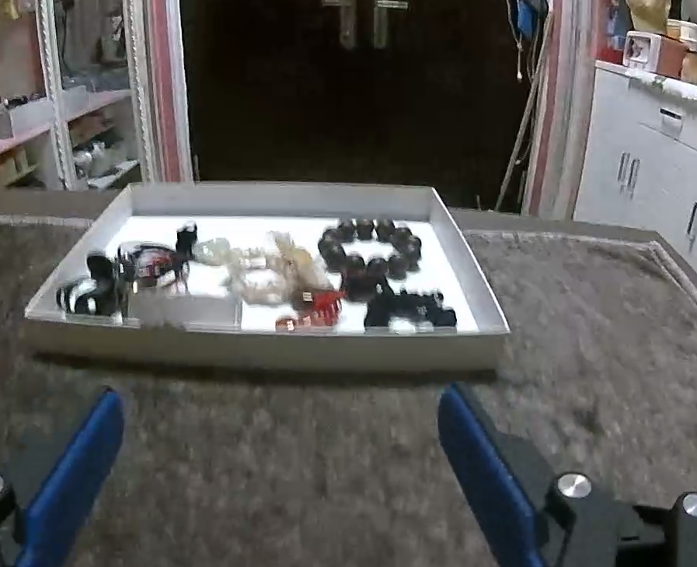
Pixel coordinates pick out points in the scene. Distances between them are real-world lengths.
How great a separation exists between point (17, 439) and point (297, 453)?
168 millimetres

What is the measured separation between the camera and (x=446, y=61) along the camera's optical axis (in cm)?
170.7

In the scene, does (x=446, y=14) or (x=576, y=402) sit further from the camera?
(x=446, y=14)

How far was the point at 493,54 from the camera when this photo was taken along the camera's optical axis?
5.519 feet

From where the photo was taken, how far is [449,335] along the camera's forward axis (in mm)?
296

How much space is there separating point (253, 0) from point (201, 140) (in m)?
0.644

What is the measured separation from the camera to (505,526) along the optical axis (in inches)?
2.96

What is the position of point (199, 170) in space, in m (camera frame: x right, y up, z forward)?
(-0.647, 0.494, 1.985)

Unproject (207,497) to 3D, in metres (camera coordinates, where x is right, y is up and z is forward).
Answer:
(-0.067, -0.109, 0.218)

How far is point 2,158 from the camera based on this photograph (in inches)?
52.72

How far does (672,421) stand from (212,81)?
1.931 m

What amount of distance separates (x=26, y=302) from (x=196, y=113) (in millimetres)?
1722

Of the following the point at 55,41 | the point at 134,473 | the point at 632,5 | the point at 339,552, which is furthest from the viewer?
the point at 55,41

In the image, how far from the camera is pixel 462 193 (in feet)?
6.519

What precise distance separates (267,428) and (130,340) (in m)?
0.108

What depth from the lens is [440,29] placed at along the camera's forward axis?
164.4 cm

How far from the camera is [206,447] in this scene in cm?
24.5

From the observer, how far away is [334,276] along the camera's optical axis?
1.316ft

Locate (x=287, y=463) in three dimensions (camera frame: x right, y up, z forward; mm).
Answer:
(-30, -97, 242)

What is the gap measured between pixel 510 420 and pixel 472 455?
0.668 feet

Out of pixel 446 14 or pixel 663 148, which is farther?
pixel 446 14

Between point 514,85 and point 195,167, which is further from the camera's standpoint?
point 195,167

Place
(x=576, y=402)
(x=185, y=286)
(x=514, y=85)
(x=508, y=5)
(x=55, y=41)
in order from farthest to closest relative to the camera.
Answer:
(x=514, y=85)
(x=508, y=5)
(x=55, y=41)
(x=185, y=286)
(x=576, y=402)
